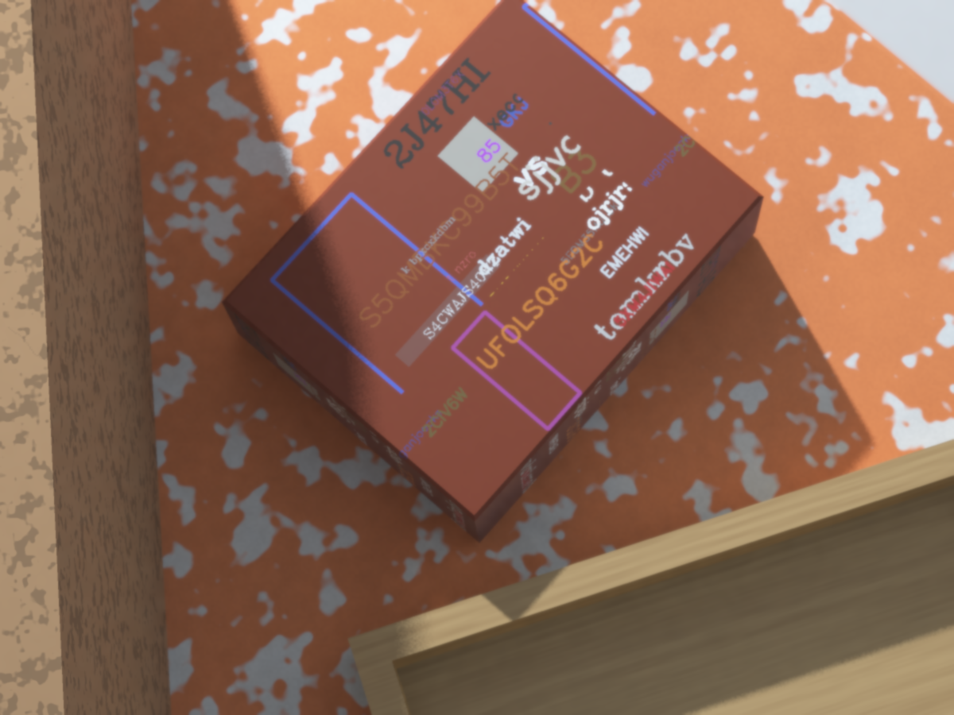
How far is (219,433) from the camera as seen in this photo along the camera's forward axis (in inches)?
21.76

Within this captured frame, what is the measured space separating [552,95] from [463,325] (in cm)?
5.2

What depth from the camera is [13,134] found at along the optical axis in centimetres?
44.3

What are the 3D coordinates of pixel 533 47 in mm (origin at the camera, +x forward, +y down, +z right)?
(540, -64, 12)

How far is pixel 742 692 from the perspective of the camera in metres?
0.53

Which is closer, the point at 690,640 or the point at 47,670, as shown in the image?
the point at 47,670

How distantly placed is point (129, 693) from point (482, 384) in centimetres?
9.4

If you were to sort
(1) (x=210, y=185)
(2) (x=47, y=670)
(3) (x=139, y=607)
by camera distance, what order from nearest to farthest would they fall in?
1. (2) (x=47, y=670)
2. (3) (x=139, y=607)
3. (1) (x=210, y=185)

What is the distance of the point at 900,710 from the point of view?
531 millimetres

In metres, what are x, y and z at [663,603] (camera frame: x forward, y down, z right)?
(0.538, 0.050, 0.038)

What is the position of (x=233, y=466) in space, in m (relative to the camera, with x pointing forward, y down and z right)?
(0.551, 0.023, -0.051)

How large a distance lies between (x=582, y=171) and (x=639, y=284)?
26 millimetres

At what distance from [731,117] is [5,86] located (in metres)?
0.18

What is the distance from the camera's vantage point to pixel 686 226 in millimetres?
530

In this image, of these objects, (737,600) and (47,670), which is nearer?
(47,670)

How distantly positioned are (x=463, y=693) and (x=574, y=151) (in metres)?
0.11

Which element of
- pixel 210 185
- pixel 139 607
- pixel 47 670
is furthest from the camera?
pixel 210 185

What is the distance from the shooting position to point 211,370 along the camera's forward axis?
0.56 m

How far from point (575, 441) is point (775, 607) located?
0.05m

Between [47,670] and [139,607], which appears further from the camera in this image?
[139,607]

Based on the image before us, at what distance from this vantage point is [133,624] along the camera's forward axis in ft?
1.64

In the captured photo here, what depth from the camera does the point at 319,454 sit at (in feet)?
1.81

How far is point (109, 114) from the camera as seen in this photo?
1.732ft
